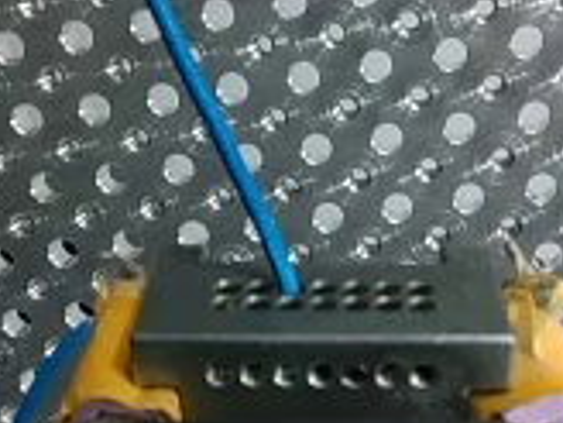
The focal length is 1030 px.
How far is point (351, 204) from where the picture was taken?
0.321 meters

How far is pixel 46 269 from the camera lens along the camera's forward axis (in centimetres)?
34.1

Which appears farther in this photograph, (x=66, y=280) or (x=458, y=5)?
(x=66, y=280)

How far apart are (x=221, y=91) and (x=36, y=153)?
0.208ft

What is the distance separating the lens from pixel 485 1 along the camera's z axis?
299 millimetres

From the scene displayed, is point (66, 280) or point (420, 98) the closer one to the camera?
point (420, 98)

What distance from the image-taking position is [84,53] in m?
0.321

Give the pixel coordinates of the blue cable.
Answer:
(187, 67)

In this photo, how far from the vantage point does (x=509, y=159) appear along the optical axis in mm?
310

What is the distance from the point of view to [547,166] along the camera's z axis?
30.9cm

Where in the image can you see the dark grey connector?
(317,324)

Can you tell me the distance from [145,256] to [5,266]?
48 mm

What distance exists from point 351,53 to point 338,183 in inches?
1.57

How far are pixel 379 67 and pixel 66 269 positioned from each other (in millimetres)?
121

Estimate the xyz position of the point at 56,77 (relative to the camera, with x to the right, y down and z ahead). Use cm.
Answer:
(-6.9, -4.1, 32.4)

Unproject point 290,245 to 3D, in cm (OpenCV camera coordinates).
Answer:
(0.3, 1.1, 32.7)

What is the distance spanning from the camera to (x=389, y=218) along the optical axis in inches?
12.60

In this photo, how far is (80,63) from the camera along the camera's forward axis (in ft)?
1.055
